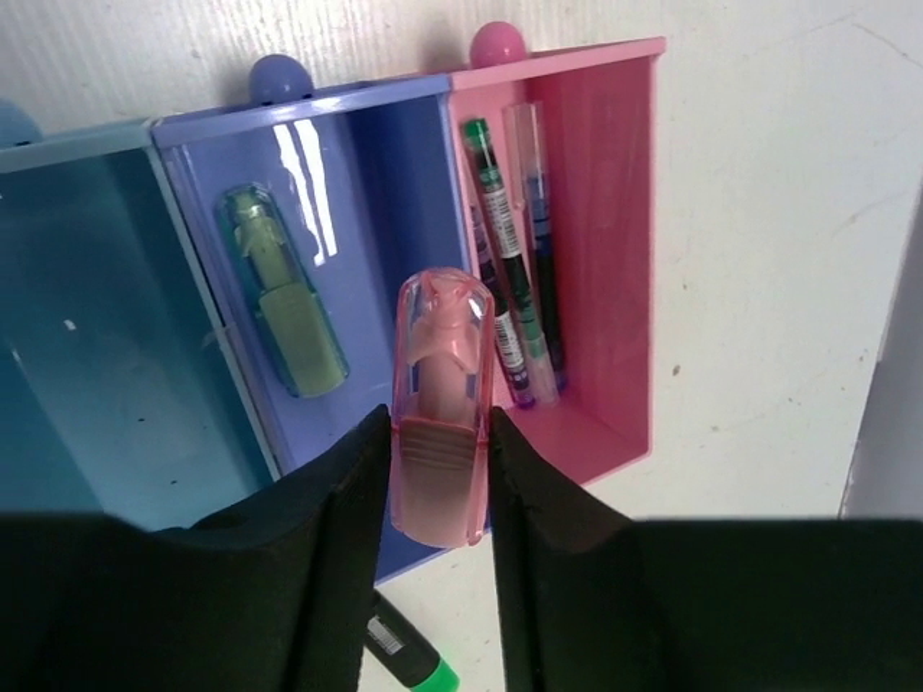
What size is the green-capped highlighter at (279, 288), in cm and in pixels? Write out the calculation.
True size ≈ 8.4 cm
Opposite edges: (238, 188), (322, 394)
Apparent size = √((322 - 238)² + (394 - 188)²) = 222 px
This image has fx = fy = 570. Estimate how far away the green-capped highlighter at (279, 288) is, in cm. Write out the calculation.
Depth = focal length × true size / apparent size = 570 × 8.4 / 222 = 21.6 cm
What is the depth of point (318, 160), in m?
0.21
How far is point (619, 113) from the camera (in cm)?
19.7
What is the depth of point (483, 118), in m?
0.23
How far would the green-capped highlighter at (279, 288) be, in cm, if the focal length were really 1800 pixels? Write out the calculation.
Depth = focal length × true size / apparent size = 1800 × 8.4 / 222 = 68.1 cm
